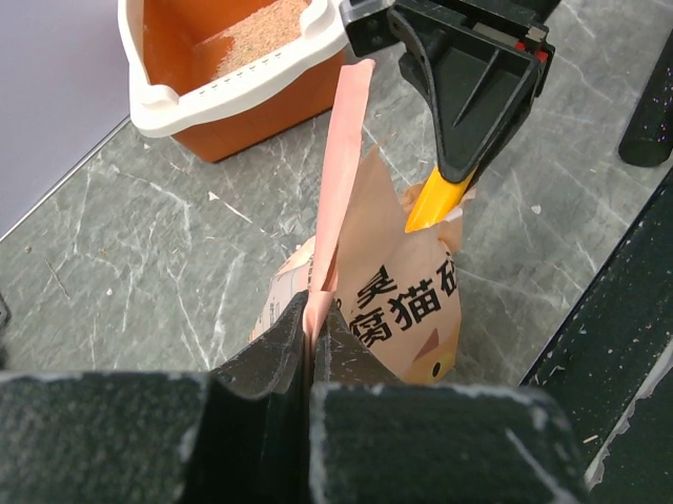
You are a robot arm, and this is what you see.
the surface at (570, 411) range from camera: 12.0 in
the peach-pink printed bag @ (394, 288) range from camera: 7.6 in
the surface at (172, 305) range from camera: 18.8 in
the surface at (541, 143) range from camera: 16.6 in
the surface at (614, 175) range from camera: 15.0 in
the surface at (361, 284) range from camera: 6.7 in
